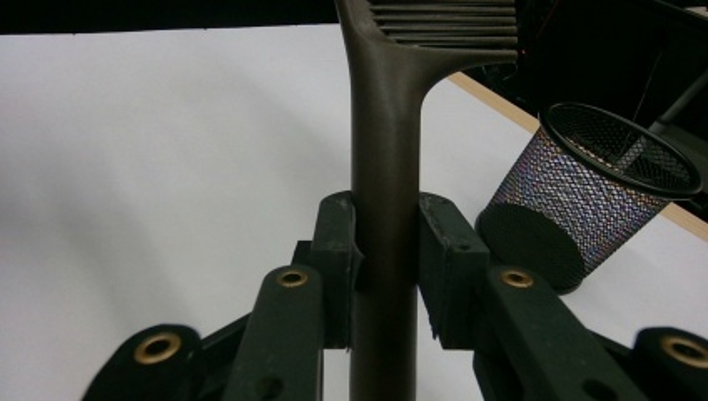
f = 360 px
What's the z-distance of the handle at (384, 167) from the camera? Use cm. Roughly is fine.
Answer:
about 8 cm
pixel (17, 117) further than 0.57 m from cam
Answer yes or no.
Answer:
no
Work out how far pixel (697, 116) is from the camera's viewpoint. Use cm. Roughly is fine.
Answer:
about 142 cm
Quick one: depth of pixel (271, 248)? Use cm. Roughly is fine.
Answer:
about 22 cm
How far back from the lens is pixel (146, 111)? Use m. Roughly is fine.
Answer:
about 0.29 m
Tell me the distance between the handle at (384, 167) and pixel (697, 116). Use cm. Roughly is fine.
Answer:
about 194 cm
